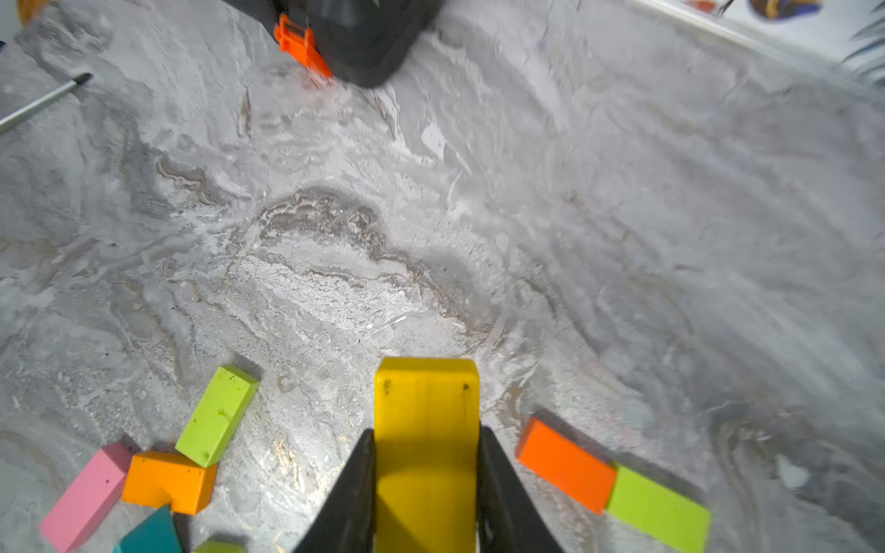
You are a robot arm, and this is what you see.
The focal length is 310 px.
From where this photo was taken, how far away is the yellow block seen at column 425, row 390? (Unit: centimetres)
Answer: about 8.3 cm
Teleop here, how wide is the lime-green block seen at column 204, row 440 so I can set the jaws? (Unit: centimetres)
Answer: about 3.2 cm
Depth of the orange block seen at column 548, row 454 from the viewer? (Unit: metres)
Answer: about 0.213 m
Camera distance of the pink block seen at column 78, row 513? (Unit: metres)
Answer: about 0.222 m
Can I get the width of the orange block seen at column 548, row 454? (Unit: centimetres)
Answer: about 2.9 cm
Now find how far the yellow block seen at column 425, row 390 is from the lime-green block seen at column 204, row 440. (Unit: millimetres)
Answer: about 232 mm
